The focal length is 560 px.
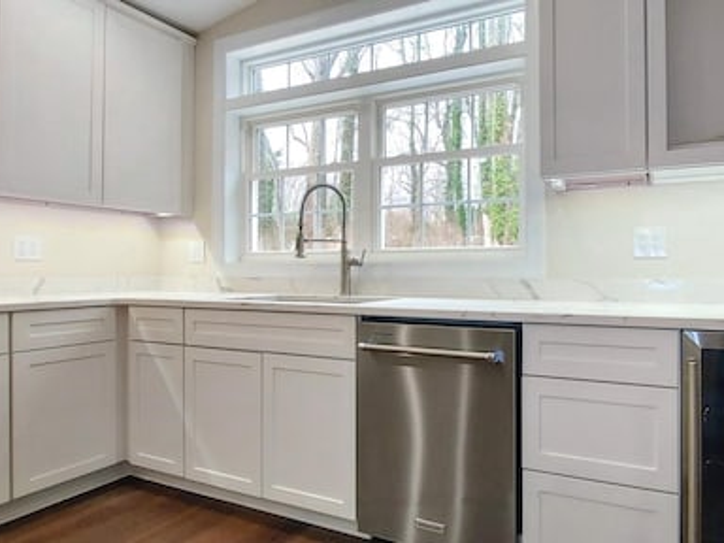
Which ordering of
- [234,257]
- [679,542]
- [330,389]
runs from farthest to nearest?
[234,257] > [330,389] > [679,542]

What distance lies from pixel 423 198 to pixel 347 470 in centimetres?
127

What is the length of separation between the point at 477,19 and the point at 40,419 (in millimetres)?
2432

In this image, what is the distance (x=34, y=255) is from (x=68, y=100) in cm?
74

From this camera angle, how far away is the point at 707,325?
4.35 ft

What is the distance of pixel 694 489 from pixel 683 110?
113 centimetres

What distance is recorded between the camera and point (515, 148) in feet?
7.69

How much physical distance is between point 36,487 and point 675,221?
2584 mm

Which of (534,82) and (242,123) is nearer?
(534,82)

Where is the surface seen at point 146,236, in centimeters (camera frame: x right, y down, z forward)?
(-118, -20, 339)

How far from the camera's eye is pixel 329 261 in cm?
285

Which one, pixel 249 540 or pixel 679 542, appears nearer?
pixel 679 542

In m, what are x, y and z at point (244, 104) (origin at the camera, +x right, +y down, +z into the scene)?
(-0.60, -0.89, 3.12)

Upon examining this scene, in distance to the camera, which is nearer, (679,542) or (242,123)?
(679,542)

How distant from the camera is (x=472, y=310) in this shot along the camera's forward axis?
1727 mm

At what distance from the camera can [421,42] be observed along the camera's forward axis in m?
2.66

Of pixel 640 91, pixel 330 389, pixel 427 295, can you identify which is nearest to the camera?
pixel 640 91

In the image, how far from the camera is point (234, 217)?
10.6 ft

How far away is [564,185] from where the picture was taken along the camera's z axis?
200cm

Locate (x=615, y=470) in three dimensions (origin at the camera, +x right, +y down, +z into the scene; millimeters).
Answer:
(705, 555, 1467)

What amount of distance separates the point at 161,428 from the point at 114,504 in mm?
333

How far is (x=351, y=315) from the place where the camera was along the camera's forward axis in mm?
1952

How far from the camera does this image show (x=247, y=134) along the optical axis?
10.8 ft
